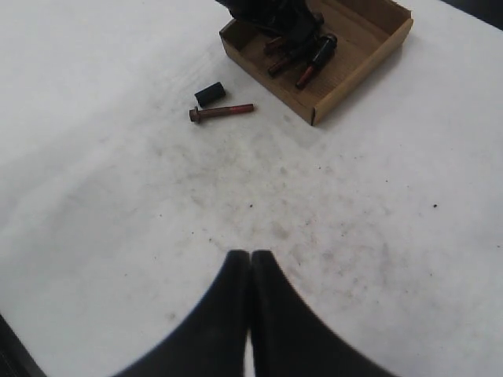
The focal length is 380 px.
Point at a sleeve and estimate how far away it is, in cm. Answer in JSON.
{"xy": [209, 94], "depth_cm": 44.4}
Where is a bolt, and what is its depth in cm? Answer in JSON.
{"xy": [222, 111], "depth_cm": 44.0}
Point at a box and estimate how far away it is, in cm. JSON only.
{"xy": [358, 74], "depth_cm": 40.4}
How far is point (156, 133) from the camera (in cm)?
45.2
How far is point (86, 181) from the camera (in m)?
0.441
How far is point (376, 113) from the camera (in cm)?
42.3
